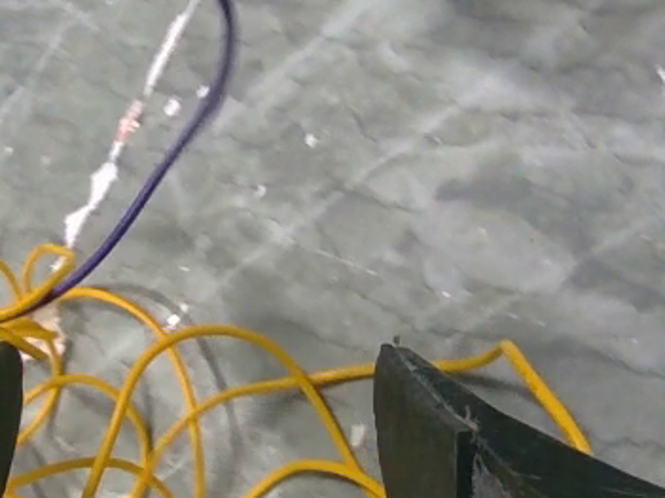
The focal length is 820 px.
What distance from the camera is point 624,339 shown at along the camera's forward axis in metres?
0.140

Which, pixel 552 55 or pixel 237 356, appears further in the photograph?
pixel 237 356

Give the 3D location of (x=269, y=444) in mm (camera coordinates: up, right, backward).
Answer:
(-40, -13, -166)

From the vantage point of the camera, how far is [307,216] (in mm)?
166

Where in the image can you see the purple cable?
(173,154)

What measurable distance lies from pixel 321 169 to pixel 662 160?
2.39 inches

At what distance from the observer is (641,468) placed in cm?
13.8

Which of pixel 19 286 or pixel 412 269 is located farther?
pixel 19 286

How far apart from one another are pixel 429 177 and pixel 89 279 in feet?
0.277

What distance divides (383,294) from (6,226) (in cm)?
10.4

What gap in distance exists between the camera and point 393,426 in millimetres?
132

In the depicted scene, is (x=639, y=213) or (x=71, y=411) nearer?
(x=639, y=213)

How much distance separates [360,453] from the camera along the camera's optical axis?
15.8cm

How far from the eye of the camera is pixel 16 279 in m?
0.200

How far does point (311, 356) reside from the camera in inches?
6.44

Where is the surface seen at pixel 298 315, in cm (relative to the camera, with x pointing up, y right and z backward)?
(-1.3, -0.7, -16.5)

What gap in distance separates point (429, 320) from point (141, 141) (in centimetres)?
7.8

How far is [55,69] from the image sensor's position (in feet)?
0.649
